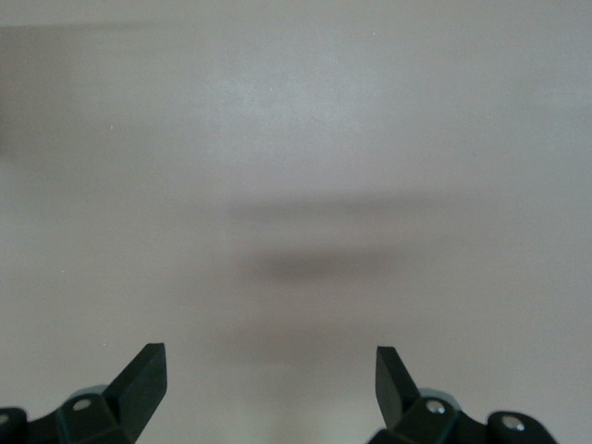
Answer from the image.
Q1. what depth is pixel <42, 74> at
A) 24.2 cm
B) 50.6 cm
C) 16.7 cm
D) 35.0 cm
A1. B

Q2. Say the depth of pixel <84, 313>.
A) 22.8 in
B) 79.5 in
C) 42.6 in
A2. A

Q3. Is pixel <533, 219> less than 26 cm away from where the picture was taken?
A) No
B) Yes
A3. A

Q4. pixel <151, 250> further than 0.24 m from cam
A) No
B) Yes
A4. B

